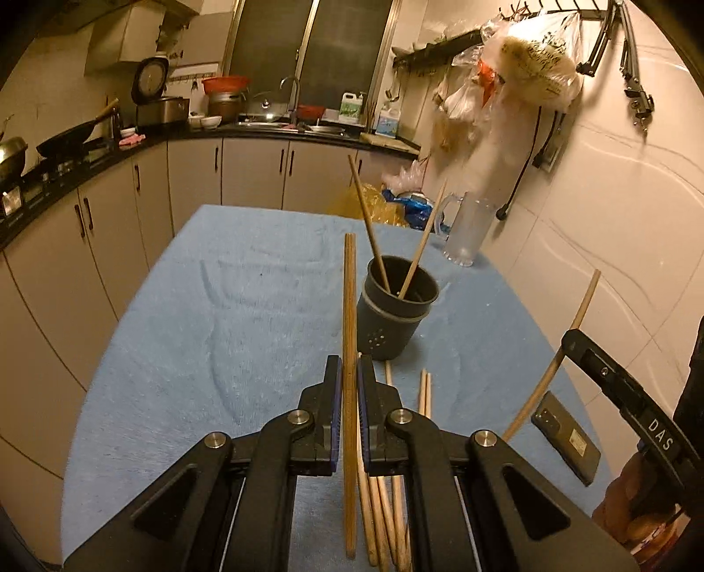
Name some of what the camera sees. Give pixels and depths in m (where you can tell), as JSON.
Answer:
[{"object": "clear glass mug", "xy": [467, 229]}, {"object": "wooden chopstick", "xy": [349, 308]}, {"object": "blue towel", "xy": [229, 335], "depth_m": 0.300}, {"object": "dark utensil holder", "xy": [396, 317], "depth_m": 0.276}, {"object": "black phone", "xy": [568, 438]}]

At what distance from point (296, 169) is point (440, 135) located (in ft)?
2.527

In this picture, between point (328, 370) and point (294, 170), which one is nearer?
point (328, 370)

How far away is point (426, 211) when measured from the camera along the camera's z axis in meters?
0.975

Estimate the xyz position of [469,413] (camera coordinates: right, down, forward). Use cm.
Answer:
(14.4, 14.5, 28.1)

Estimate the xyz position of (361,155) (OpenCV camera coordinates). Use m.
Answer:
(0.064, -0.747, 1.343)

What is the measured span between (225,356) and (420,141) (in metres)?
1.515

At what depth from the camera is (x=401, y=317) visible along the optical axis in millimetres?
276

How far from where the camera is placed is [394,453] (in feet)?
0.216

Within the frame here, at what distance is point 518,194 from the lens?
0.667m

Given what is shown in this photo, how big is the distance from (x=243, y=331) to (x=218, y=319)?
0.128 feet

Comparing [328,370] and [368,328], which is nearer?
[328,370]

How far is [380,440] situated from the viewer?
7.0 centimetres

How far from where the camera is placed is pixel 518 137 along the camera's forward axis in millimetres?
564

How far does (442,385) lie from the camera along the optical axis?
0.309 metres

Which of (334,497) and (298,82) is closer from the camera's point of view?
(334,497)

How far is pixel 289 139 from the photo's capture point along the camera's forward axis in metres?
1.235

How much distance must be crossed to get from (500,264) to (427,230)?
1.930ft
